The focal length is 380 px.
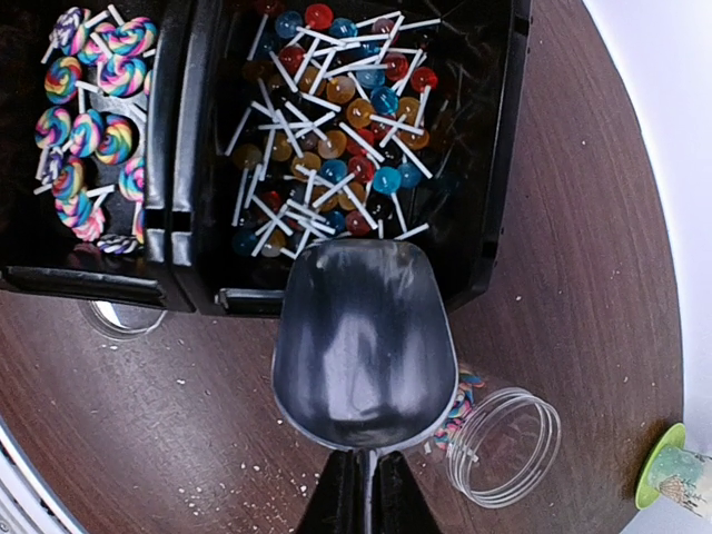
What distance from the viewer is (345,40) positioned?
165 mm

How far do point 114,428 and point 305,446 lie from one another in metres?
0.14

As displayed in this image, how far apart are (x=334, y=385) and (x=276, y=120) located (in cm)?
12.4

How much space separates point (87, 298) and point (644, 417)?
24.00 inches

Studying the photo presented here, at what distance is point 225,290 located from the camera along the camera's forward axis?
0.15 metres

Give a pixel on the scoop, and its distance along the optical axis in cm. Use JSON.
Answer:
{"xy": [362, 335], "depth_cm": 12.6}

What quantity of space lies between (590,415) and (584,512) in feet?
0.54

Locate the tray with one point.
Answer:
[506, 167]

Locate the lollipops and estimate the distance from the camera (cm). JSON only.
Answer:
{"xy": [359, 112], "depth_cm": 17.5}

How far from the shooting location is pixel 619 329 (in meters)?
0.35

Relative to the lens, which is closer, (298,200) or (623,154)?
(298,200)

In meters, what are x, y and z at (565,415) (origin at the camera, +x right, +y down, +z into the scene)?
(0.211, 0.156, 0.329)

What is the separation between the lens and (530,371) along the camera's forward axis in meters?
0.31

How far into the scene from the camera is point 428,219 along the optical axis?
0.18m

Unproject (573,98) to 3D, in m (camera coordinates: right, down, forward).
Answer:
(0.217, -0.170, 0.319)

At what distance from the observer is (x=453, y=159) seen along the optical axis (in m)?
0.16

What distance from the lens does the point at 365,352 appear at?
0.12 meters

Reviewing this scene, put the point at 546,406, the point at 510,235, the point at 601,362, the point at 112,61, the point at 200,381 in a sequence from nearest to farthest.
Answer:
1. the point at 112,61
2. the point at 200,381
3. the point at 510,235
4. the point at 546,406
5. the point at 601,362

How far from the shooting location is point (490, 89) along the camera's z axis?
0.439 ft

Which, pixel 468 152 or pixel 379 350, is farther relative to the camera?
pixel 468 152
